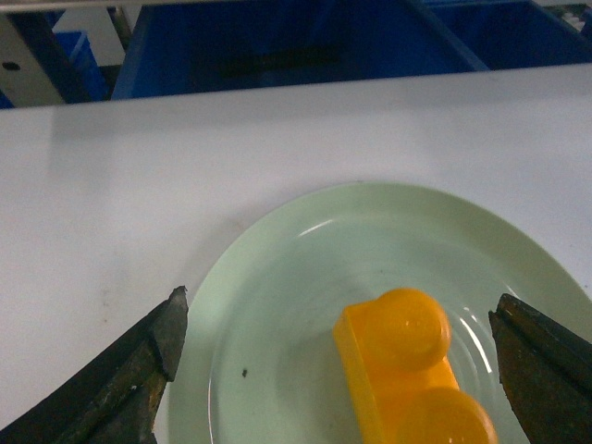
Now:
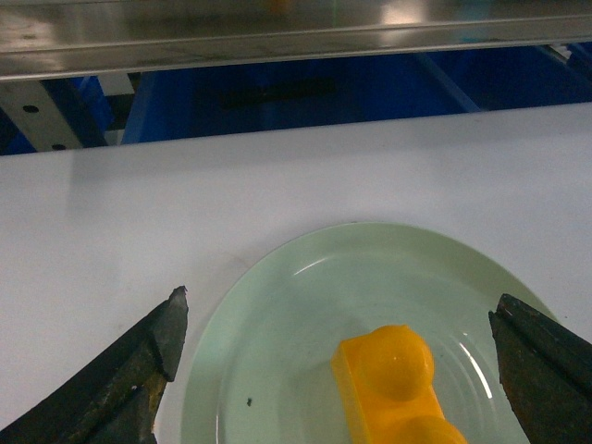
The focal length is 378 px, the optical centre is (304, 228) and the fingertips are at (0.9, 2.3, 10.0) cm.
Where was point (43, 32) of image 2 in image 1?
out of view
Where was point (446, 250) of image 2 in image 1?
[457, 213]
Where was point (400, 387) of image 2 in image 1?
[411, 356]
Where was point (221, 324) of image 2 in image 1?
[214, 290]
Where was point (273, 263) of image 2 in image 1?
[270, 226]
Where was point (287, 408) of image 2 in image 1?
[285, 379]
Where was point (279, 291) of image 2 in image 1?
[277, 256]
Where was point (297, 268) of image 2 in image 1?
[297, 232]
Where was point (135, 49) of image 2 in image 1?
out of view
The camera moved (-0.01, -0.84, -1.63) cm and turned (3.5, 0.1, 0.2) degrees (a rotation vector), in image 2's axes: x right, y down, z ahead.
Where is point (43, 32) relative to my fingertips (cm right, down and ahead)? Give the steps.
Same point in image 1: out of view, so can't triangulate
Estimated depth ~ 18.4 cm
Right of the camera = (x - centre x) * depth / focal length = (43 - 304) * 18.4 / 378 = -12.7 cm
Down from the camera = (y - centre y) * depth / focal length = (32 - 228) * 18.4 / 378 = -9.5 cm
Offset = (right, down, depth) - fingertips = (-12.7, -9.5, 18.4) - (0.9, 2.3, 10.0) = (-13.6, -11.8, 8.4) cm
Would the fingertips close on that exact spot? no
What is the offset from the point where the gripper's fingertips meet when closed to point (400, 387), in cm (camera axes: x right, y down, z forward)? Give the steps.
Same point in image 1: (411, 356)
Lens distortion: small
Corrected for the turn = (411, 356) rotated by (-3.5, -0.1, -0.2) degrees = (413, 382)
Disparity in x = 413 - 400 = 13 px
Pixels from centre = 413 - 304 = 109 px
Depth = (focal length * move right - pixels from centre * move ahead) / disparity = (378 * (-0.01) - 109 * (-1.63)) / 13 = (-3.78 - (-177.67)) / 13 = 173.89 / 13 = 13.4 cm
Right of the camera = (x - centre x) * depth / focal length = (400 - 304) * 13.4 / 378 = 3.4 cm
Down from the camera = (y - centre y) * depth / focal length = (387 - 228) * 13.4 / 378 = 5.6 cm
Offset = (right, down, depth) - fingertips = (3.4, 5.6, 13.4) - (0.9, 2.3, 10.0) = (2.5, 3.3, 3.4) cm
Would the fingertips close on that exact spot? no
